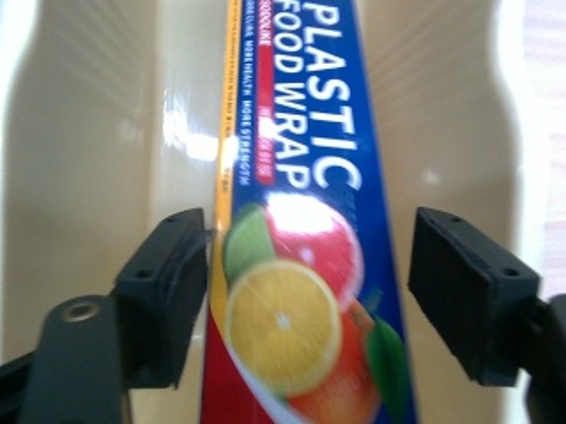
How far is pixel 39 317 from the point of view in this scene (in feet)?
0.405

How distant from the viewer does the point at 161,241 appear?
8.3cm

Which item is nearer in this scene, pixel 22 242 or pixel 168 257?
pixel 168 257

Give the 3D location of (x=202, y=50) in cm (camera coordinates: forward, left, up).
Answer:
(25.2, 5.3, 10.7)

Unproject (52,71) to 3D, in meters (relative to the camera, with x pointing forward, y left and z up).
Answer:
(0.125, 0.077, 0.047)

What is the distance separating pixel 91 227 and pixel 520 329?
0.513ft

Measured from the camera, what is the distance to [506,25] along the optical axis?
0.500ft

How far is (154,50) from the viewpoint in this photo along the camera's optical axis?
241mm

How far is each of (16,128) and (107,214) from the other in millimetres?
77

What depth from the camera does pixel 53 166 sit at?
0.424 ft

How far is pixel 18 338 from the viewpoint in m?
0.113

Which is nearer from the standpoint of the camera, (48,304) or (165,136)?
(48,304)

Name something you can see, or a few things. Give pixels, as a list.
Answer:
- plastic-wrap box (299, 265)

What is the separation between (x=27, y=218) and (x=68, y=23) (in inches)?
2.83

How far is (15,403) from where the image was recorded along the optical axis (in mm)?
61

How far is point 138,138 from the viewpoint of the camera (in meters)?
0.227

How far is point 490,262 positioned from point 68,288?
14.1 cm

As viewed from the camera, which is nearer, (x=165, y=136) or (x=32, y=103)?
(x=32, y=103)
